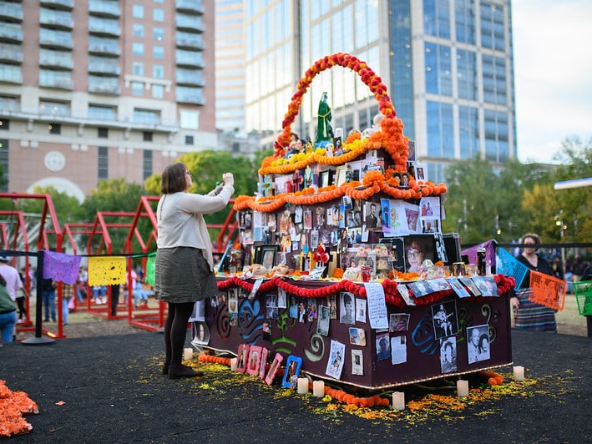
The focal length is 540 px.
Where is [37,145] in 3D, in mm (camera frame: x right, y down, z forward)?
(-26728, -7889, 55959)

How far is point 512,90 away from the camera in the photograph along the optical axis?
223 feet

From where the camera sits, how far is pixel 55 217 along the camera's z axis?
9.32 meters

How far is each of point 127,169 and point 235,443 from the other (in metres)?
60.0

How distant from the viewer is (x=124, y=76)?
59872mm

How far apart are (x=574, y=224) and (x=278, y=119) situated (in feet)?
188

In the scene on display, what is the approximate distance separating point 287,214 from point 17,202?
34.4 metres

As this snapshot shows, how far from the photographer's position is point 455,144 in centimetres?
6154

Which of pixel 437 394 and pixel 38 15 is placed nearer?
pixel 437 394

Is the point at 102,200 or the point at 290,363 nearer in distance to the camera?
the point at 290,363

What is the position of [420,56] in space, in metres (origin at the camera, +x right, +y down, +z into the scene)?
(13.81, -18.40, 60.02)

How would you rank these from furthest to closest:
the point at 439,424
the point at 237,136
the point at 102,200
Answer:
the point at 237,136 → the point at 102,200 → the point at 439,424

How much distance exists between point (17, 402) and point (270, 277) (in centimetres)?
251

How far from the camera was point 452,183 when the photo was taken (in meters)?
36.9

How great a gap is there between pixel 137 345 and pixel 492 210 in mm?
27253

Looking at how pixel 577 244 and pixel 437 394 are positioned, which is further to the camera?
pixel 577 244

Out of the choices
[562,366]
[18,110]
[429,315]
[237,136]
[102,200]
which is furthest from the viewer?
[237,136]

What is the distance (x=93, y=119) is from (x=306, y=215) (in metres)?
57.3

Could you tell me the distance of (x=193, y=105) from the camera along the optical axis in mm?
63851

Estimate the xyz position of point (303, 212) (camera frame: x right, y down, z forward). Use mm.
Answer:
(85, -108, 6117)

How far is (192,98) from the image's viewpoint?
63.2 m

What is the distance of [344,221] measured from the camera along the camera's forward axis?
18.1 ft

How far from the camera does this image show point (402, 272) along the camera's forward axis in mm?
5130
